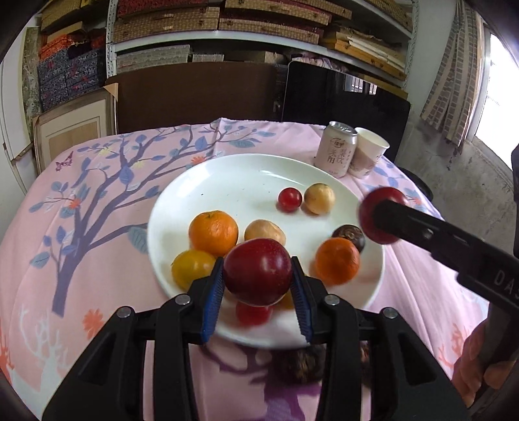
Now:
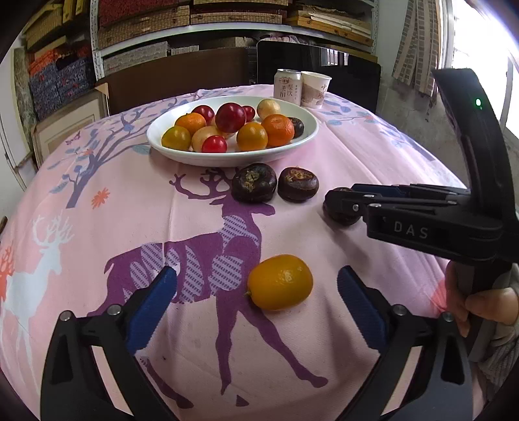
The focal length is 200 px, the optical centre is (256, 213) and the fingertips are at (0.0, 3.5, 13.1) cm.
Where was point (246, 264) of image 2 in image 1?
out of view
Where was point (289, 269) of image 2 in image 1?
out of view
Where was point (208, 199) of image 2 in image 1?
[246, 375]
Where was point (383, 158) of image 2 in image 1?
[430, 277]
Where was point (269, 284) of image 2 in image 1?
out of view
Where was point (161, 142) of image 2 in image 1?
[171, 273]
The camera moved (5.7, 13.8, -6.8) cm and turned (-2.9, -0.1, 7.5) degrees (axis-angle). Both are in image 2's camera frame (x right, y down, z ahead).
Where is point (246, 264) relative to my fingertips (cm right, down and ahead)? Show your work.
Same point in image 1: out of view, so can't triangulate
Estimated depth ≈ 14.9 cm
Right of the camera = (x − centre x) × depth / focal length = (246 − 256) × 14.9 / 200 = -0.7 cm
Down from the camera = (y − centre y) × depth / focal length = (264 − 213) × 14.9 / 200 = 3.8 cm
Offset = (right, down, depth) − fingertips = (-0.7, 3.8, 14.9) − (0.0, 3.5, 13.1) = (-0.7, 0.3, 1.8) cm
Would the fingertips close on that exact spot? no
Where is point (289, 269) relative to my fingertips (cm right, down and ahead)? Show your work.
Same point in image 1: out of view, so can't triangulate
Estimated depth ≈ 11.4 cm
Right of the camera = (x − centre x) × depth / focal length = (289 − 256) × 11.4 / 200 = 1.9 cm
Down from the camera = (y − centre y) × depth / focal length = (269 − 213) × 11.4 / 200 = 3.2 cm
Offset = (right, down, depth) − fingertips = (1.9, 3.2, 11.4) − (0.0, 3.5, 13.1) = (1.9, -0.3, -1.7) cm
Would the fingertips close on that exact spot? yes
